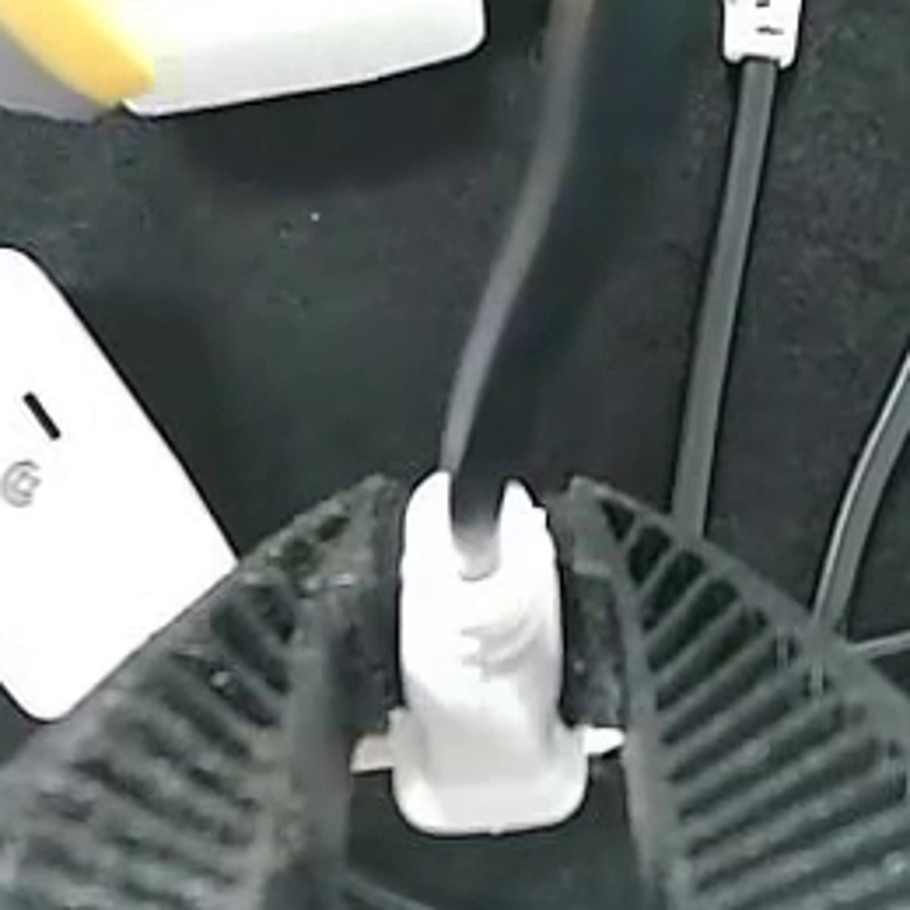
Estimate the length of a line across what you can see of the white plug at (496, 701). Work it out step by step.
Actual size ≈ 2.8 cm
Edges: (469, 835), (536, 509)
Apparent size = √((536 − 469)² + (835 − 509)²) = 333 px
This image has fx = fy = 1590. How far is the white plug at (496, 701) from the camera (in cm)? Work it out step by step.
Depth = focal length × actual size / apparent size = 1590 × 2.8 / 333 = 13.4 cm
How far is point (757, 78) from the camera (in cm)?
20.8
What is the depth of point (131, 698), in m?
0.10
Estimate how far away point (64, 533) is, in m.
0.18
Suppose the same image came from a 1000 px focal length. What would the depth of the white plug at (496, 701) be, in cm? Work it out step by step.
Depth = focal length × actual size / apparent size = 1000 × 2.8 / 333 = 8.4 cm
